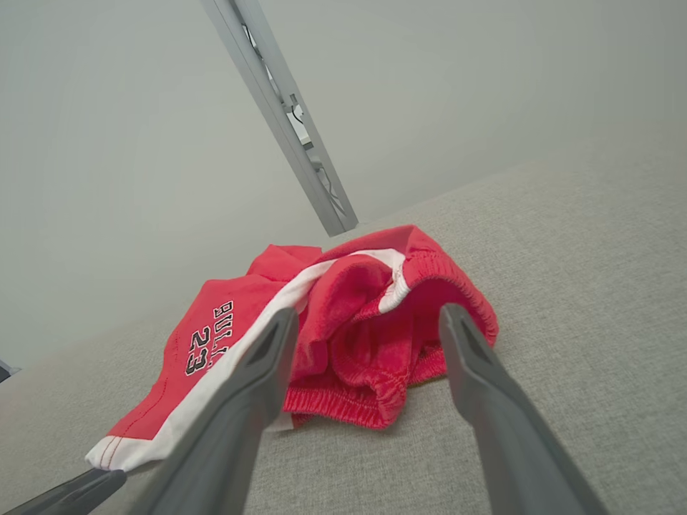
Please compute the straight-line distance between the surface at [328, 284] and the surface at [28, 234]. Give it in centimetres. The real-world distance between the surface at [328, 284] and the surface at [28, 234] is approximately 82.7 centimetres.
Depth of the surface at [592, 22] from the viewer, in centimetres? The surface at [592, 22] appears at a camera distance of 51.5 centimetres.
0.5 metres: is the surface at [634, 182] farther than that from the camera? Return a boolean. False
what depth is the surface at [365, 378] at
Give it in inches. In camera coordinates, the surface at [365, 378] has a depth of 6.6 inches.
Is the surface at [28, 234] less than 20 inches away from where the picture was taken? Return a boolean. False
